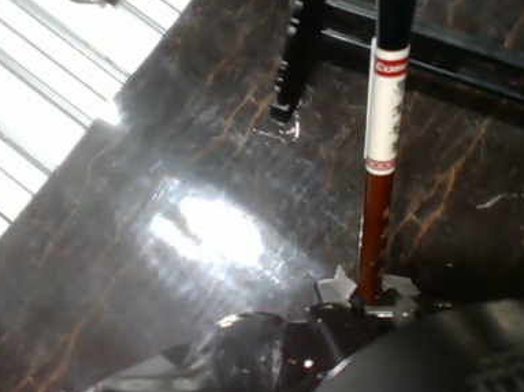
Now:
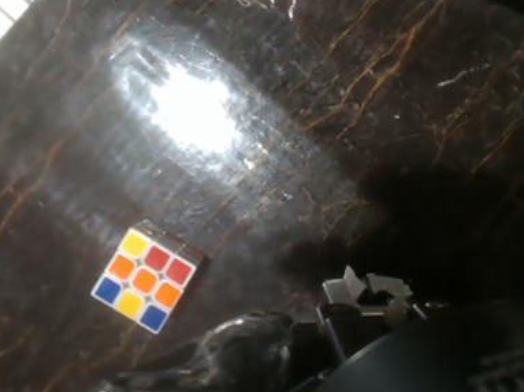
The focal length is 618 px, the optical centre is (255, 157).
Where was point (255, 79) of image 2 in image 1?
[288, 235]
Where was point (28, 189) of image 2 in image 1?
[49, 377]
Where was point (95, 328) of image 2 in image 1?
out of view
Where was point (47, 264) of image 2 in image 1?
out of view
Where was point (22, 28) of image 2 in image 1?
[41, 201]
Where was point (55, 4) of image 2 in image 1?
[75, 174]
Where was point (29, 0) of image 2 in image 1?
[49, 172]
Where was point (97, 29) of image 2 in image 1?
[119, 196]
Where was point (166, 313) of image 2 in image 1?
out of view
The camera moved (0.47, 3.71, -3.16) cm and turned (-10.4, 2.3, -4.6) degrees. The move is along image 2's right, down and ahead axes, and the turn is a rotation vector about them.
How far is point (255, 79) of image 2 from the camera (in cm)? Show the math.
Match in image 1: (288, 235)
Lens distortion: small
With the camera's turn undone = (288, 235) rotated by (10.4, -2.3, 4.6) degrees = (261, 124)
Disparity in y = 124 - 79 = 45 px
Pixels from centre = 124 - 157 = -33 px
Depth = (focal length * move down - pixels from centre * move ahead) / disparity = (618 * 3.71 - (-33) * (-3.16)) / 45 = (2292.78 - 104.28) / 45 = 2188.5 / 45 = 48.6 cm
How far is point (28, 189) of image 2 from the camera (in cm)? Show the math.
Match in image 1: (49, 377)
Lens distortion: small
With the camera's turn undone = (49, 377) rotated by (10.4, -2.3, 4.6) degrees = (19, 242)
Disparity in y = 242 - 189 = 53 px
Pixels from centre = 242 - 157 = 85 px
Depth = (focal length * move down - pixels from centre * move ahead) / disparity = (618 * 3.71 - 85 * (-3.16)) / 53 = (2292.78 - (-268.6)) / 53 = 2561.38 / 53 = 48.3 cm
